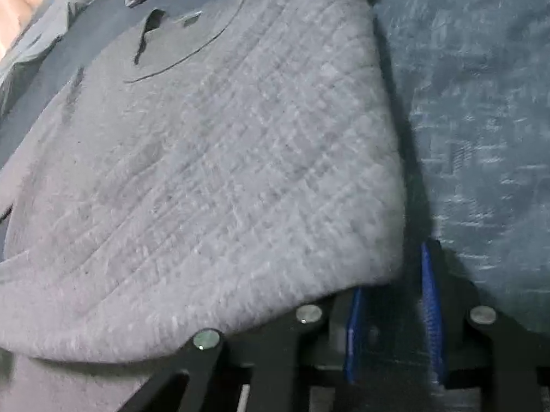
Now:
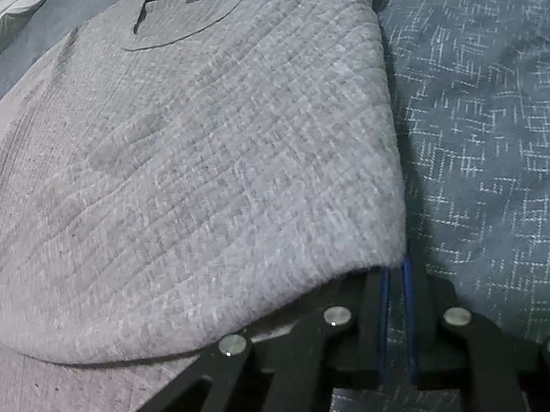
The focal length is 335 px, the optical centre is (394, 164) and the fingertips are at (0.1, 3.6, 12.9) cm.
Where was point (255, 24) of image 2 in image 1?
[243, 37]
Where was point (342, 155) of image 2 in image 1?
[338, 167]
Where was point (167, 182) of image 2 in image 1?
[163, 210]
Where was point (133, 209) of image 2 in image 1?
[131, 239]
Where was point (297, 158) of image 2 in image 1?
[283, 170]
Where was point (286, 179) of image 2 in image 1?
[274, 192]
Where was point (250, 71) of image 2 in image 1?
[240, 86]
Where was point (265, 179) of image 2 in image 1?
[251, 194]
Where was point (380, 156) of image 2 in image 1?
[380, 165]
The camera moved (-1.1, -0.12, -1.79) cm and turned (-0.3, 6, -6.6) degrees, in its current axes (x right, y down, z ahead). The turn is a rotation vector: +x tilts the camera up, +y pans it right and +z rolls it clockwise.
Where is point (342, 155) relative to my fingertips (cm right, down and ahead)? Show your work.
In image 1: (338, 167)
Lens distortion: small
With the camera's turn undone = (338, 167) rotated by (0.3, -6, 6.6) degrees = (301, 157)
Shift in x = 301 - 342 = -41 px
Pixels from centre = 301 - 394 = -93 px
Depth = (focal length × move right - pixels from centre × move ahead) / shift = (335 × (-1.1) - (-93) × (-1.79)) / (-41) = (-368.5 - 166.47) / (-41) = -534.97 / (-41) = 13.0 cm
Right of the camera = (x - centre x) × depth / focal length = (342 - 394) × 13.0 / 335 = -2.0 cm
Down from the camera = (y - centre y) × depth / focal length = (155 - 164) × 13.0 / 335 = -0.3 cm
Offset = (right, down, depth) - fingertips = (-2.0, -0.3, 13.0) - (0.1, 3.6, 12.9) = (-2.1, -3.9, 0.1) cm
Would closing now pinch that exact spot? no
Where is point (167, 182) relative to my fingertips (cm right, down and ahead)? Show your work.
In image 1: (163, 210)
Lens distortion: large, but it mostly cancels out here
With the camera's turn undone = (163, 210) rotated by (0.3, -6, 6.6) degrees = (103, 181)
Shift in x = 103 - 167 = -64 px
Pixels from centre = 103 - 394 = -291 px
Depth = (focal length × move right - pixels from centre × move ahead) / shift = (335 × (-1.1) - (-291) × (-1.79)) / (-64) = (-368.5 - 520.89) / (-64) = -889.39 / (-64) = 13.9 cm
Right of the camera ≈ -11.3 cm
Down from the camera ≈ 0.9 cm
Offset = (right, down, depth) - fingertips = (-11.3, 0.9, 13.9) - (0.1, 3.6, 12.9) = (-11.4, -2.7, 1.0) cm
Would closing now pinch that exact spot? no
